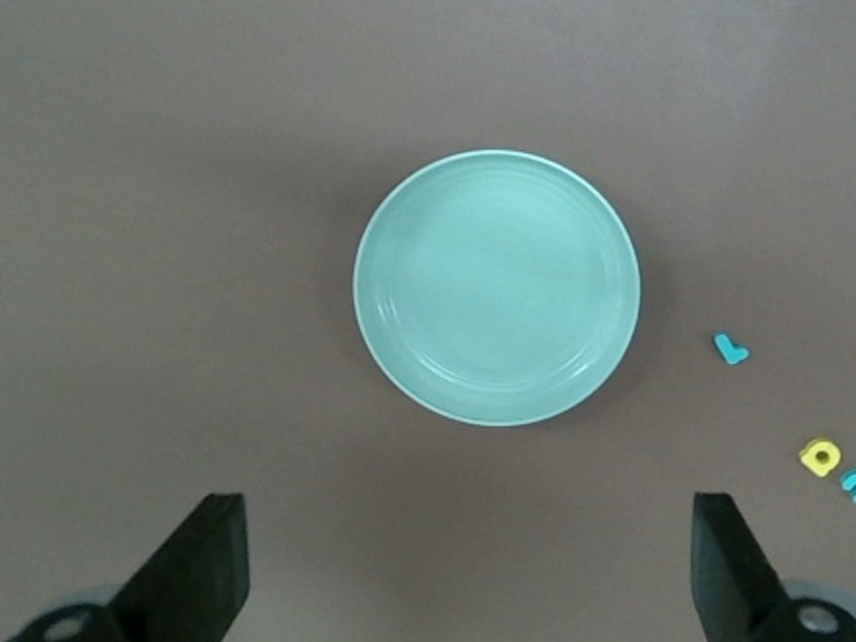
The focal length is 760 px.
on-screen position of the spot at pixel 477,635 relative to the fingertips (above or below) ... below
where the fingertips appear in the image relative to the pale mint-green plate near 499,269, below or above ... below
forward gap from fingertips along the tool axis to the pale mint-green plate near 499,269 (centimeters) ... 37.8
